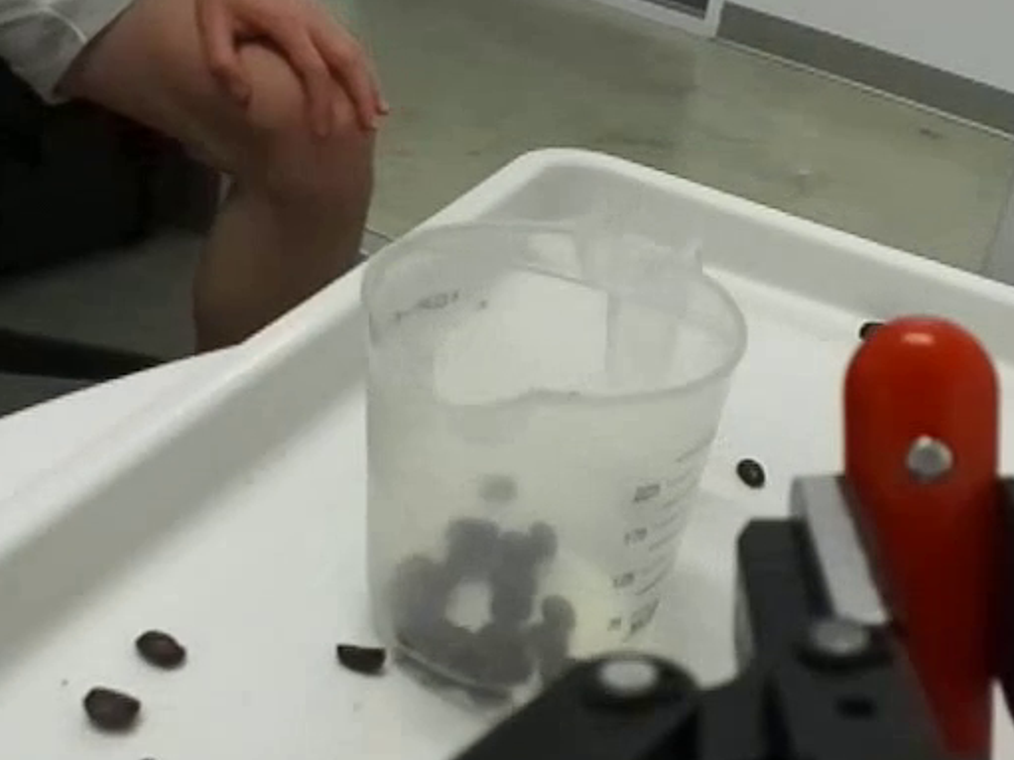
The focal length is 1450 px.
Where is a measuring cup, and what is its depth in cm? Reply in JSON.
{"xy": [552, 334], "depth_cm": 35.2}
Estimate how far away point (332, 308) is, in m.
0.405
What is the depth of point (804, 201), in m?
2.443
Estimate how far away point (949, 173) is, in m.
2.683
